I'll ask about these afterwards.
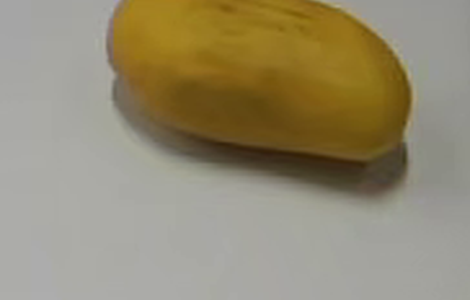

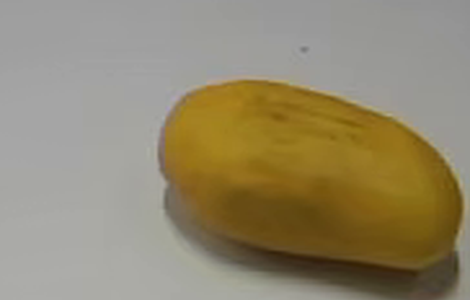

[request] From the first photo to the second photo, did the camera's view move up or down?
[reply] up
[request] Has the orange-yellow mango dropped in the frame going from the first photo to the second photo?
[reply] yes
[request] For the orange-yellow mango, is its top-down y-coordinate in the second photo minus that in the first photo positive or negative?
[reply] positive
